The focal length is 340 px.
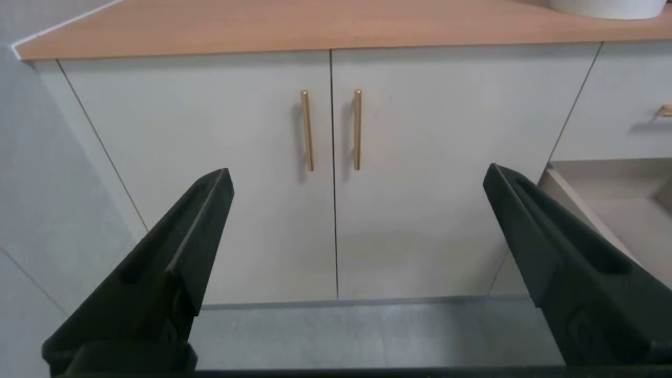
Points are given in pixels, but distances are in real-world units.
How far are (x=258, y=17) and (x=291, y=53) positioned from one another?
0.550ft

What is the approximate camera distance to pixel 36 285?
51.0cm

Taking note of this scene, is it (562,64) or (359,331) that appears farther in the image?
(359,331)

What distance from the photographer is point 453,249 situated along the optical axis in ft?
2.61

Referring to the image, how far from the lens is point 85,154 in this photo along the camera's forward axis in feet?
1.96

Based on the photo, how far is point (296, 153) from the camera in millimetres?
611

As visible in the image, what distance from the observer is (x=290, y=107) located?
1.804ft

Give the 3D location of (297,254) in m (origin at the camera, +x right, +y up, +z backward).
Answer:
(-0.087, -0.137, -0.796)

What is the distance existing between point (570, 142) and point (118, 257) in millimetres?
896

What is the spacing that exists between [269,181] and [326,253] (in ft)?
0.80

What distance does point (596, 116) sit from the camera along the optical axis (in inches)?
22.62

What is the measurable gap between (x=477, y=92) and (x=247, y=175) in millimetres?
424

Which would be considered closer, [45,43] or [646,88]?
[45,43]

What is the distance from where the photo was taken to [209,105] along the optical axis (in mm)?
544

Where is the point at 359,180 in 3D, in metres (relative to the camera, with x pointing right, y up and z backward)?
(0.047, 0.030, -0.653)

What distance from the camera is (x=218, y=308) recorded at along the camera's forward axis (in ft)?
3.38

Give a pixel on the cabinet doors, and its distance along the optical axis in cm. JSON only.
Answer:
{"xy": [340, 180], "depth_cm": 65.2}

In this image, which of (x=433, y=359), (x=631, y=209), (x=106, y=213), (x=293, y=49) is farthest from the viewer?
(x=433, y=359)
